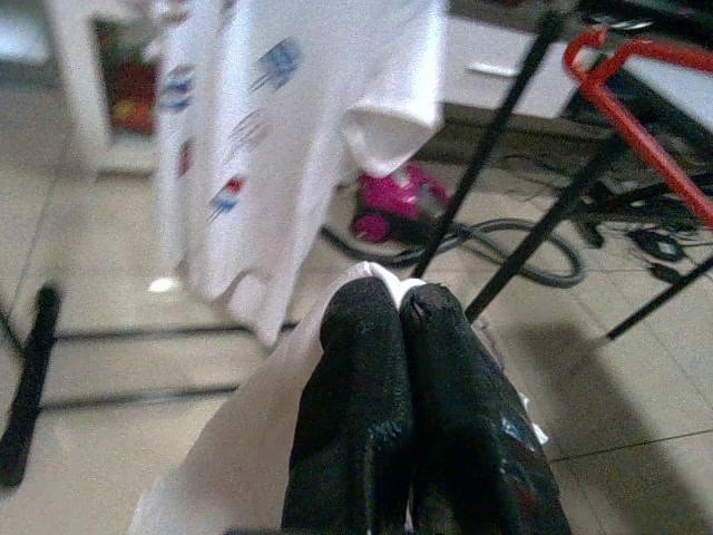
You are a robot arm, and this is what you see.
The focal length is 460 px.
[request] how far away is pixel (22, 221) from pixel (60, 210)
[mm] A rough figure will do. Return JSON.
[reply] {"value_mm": 71}
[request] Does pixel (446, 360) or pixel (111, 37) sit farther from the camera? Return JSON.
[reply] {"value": "pixel (111, 37)"}
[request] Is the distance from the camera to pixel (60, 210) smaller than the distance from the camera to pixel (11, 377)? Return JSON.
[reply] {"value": false}
